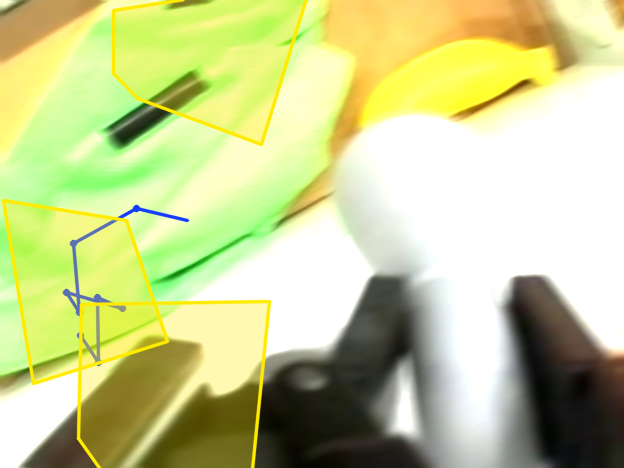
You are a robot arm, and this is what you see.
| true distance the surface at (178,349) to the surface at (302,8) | 12 in |
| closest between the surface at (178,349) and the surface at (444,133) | The surface at (178,349) |
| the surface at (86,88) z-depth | 16 in |
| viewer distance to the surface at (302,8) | 16 in |
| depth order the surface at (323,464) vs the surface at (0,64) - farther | The surface at (0,64) |
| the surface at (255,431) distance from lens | 4 in |
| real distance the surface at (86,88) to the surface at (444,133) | 10 in |
